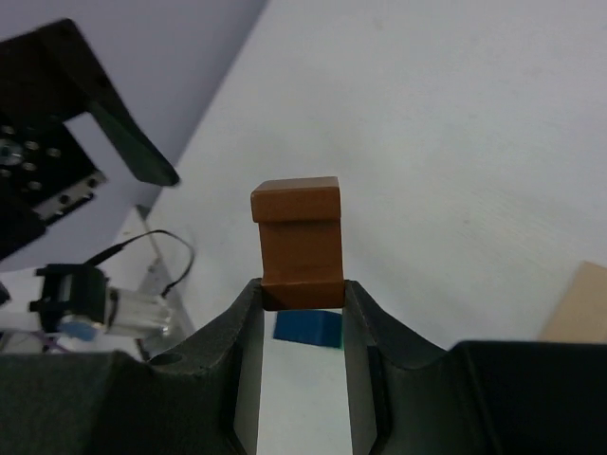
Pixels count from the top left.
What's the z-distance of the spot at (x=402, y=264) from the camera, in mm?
Approximately 335 mm.
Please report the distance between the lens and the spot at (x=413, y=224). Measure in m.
That's 0.340 m.
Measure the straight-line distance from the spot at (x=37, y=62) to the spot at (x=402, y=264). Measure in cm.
It's about 30.2 cm.
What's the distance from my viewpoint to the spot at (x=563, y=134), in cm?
Its depth is about 27.6 cm.
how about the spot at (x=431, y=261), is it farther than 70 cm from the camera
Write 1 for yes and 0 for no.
0
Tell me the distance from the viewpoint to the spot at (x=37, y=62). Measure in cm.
Approximately 22.4 cm.
